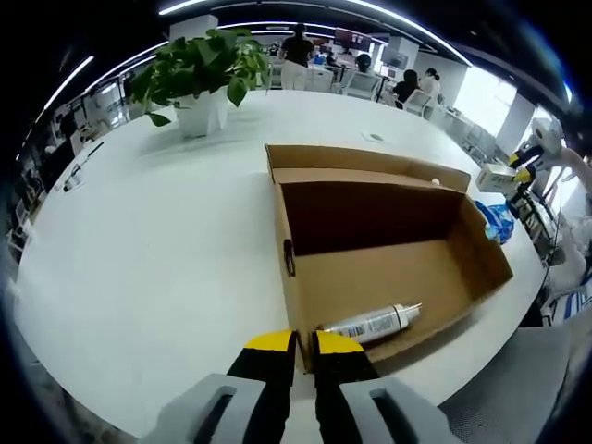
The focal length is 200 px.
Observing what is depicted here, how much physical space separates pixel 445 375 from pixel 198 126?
678 mm

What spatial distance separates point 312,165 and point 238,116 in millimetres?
382

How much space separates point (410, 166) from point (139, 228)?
1.713 feet

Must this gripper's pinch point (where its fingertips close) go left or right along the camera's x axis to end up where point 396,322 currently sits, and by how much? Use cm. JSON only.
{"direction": "right", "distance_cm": 9.3}

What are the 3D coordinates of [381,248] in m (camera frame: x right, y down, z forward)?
(0.105, 0.009, 0.253)

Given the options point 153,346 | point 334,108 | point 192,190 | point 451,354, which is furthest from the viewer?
point 334,108

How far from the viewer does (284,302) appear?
202mm

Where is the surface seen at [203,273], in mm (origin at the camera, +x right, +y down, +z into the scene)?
(-121, 37, 207)

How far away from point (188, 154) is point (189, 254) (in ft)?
0.912

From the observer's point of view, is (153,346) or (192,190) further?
(192,190)

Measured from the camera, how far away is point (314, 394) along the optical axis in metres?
0.148

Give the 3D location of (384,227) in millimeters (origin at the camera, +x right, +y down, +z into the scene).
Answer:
(106, -20, 246)

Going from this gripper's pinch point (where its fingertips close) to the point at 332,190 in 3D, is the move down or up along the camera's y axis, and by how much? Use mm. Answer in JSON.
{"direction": "up", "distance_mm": 101}

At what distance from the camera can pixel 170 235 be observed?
9.05 inches

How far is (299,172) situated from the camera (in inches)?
11.39

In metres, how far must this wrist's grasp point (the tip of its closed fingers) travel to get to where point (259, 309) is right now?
0.086

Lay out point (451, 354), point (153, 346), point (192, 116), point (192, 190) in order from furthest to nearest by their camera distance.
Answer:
point (192, 116) → point (192, 190) → point (451, 354) → point (153, 346)

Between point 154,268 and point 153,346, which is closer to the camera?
point 153,346

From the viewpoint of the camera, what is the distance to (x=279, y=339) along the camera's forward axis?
3.58 inches

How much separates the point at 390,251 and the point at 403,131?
602mm

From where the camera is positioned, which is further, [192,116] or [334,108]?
[334,108]

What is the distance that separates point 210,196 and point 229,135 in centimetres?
23.1

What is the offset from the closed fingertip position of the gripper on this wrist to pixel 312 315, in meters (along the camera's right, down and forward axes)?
(0.010, 0.027, 0.069)

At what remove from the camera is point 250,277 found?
213mm

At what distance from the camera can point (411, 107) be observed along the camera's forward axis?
1.989 m

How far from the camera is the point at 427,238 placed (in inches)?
10.93

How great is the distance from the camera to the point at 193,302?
0.186m
